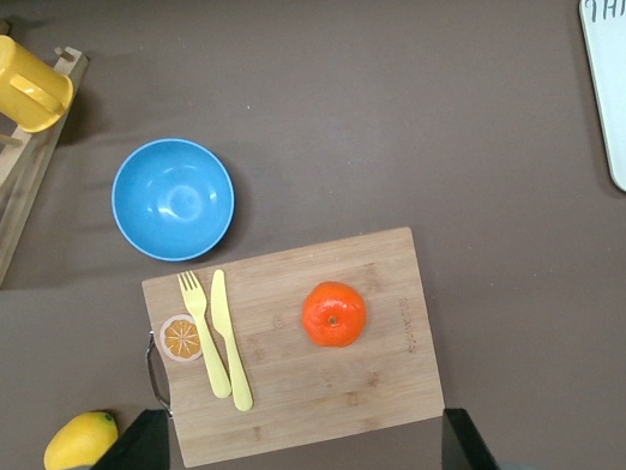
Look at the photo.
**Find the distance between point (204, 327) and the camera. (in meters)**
0.554

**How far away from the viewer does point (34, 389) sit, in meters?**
0.582

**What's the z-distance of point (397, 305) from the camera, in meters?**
0.552

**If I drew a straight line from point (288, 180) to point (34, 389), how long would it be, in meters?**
0.405

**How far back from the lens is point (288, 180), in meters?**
0.566

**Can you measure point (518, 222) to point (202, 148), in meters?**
0.384

